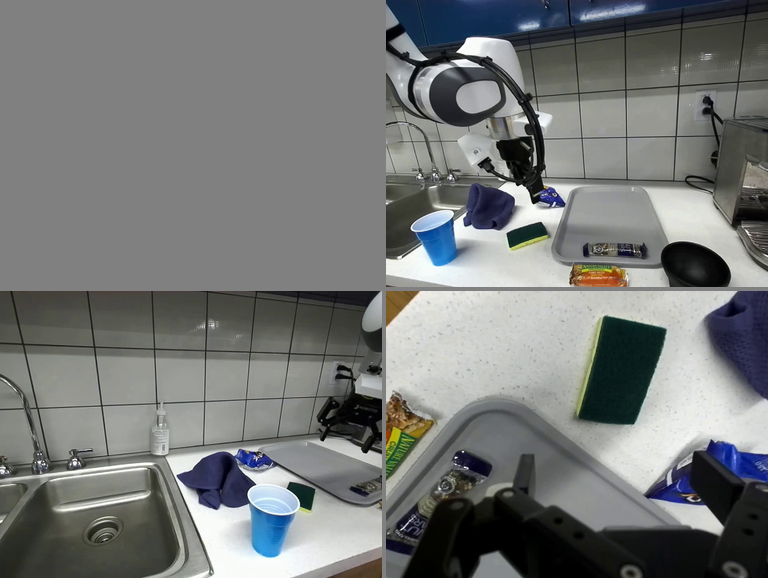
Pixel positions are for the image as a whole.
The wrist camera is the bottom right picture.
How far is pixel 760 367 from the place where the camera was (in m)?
0.34

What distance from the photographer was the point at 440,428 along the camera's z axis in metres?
0.30

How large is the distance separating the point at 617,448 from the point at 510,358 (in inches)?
6.87

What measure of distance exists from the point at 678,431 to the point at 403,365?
1.070 feet

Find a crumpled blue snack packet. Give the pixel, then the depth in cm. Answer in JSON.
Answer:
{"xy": [682, 482], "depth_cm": 37.9}

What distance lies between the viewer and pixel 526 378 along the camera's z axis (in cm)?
30.2

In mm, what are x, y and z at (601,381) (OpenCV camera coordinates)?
(25, -55, 303)

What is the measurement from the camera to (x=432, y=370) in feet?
0.90

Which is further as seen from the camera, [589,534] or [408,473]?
[408,473]

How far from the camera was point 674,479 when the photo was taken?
0.39 m

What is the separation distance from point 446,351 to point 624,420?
202 mm

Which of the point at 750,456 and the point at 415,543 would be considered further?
the point at 750,456

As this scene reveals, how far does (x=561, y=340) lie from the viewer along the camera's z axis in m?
0.29

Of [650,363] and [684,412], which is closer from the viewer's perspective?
[650,363]

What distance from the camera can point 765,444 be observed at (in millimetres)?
441

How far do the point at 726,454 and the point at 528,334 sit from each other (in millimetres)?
282

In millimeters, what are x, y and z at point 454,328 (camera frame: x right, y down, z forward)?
(-113, -98, 261)

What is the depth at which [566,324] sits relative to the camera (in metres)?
0.28
